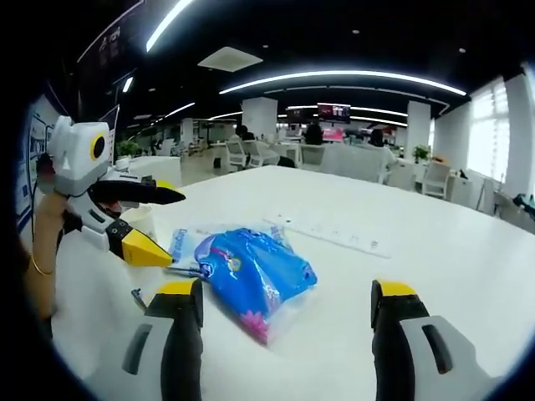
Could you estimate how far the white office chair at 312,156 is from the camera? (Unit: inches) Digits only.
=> 85.7
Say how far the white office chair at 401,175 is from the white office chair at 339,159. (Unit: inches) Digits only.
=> 70.4
